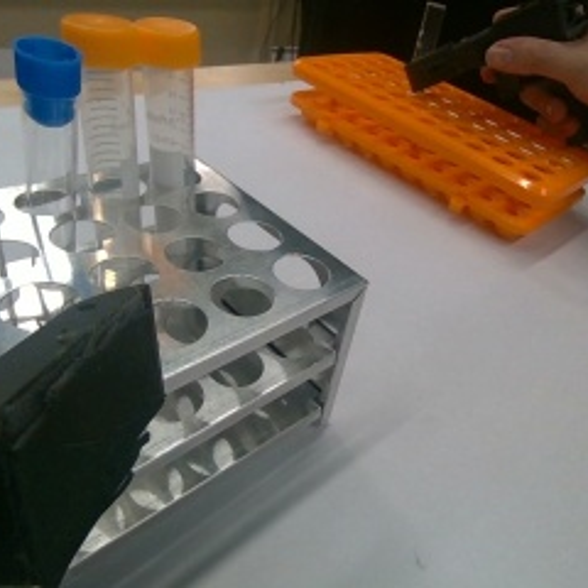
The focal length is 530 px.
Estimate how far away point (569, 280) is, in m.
0.36
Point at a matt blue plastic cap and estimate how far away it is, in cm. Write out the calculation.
Pixel: (50, 60)
Edge pixels: (46, 37), (46, 123)
Size in the image = 123 - 37 = 86 px
Physical size ≈ 2.3 cm
Distance from the camera = focal length * physical size / size in the image = 530 * 2.3 / 86 = 14.2 cm
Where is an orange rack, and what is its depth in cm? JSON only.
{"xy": [503, 172], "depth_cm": 35.4}
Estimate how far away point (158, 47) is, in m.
0.17
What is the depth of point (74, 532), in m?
0.07
